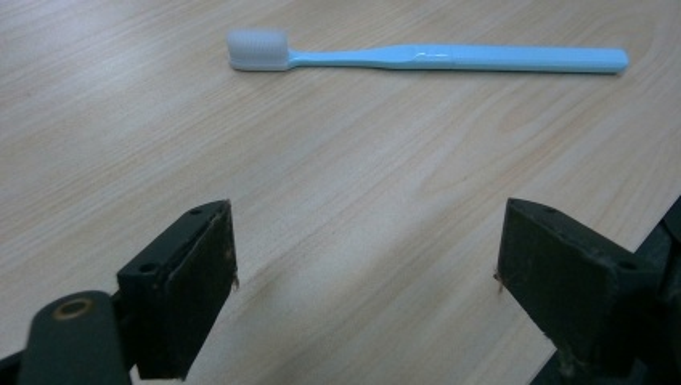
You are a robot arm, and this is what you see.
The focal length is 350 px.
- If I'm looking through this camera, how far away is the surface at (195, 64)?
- The z-distance from the camera to the surface at (195, 64) is 164 mm.
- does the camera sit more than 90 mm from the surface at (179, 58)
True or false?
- true
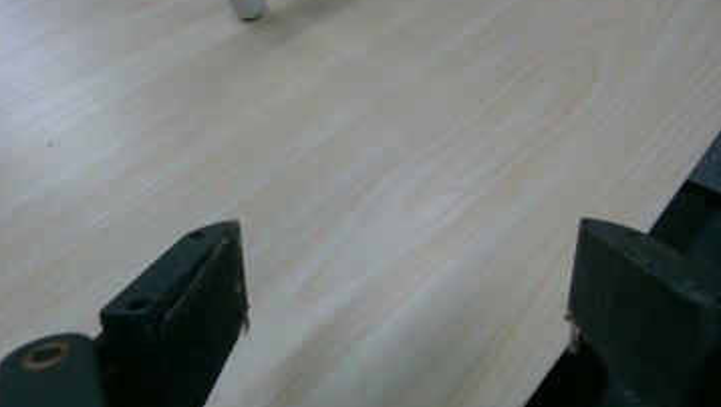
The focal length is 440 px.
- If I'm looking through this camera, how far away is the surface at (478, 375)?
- The z-distance from the camera to the surface at (478, 375) is 123 mm.
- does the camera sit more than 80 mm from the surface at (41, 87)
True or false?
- true
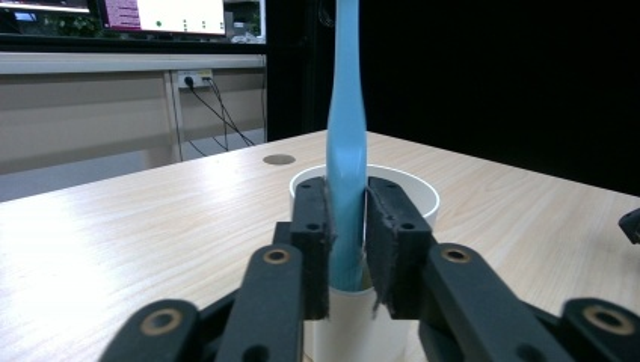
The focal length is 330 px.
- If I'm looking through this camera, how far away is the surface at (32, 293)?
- The z-distance from the camera to the surface at (32, 293) is 220 mm.
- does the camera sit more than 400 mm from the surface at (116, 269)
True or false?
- false
